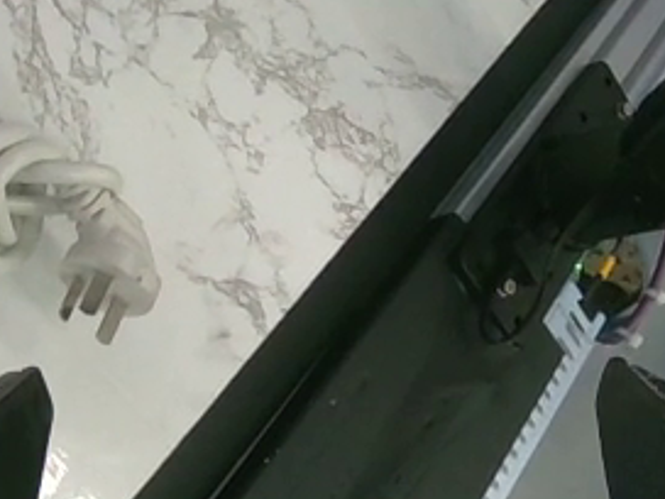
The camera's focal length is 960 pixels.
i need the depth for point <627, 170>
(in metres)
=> 0.493 metres, roughly.
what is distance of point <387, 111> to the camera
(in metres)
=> Roughly 0.496 metres.
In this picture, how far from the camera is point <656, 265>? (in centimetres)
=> Depth: 62.0 centimetres.
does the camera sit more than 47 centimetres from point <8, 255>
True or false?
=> false
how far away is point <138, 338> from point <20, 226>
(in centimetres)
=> Estimated: 7.2 centimetres.
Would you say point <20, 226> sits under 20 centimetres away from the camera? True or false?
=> false
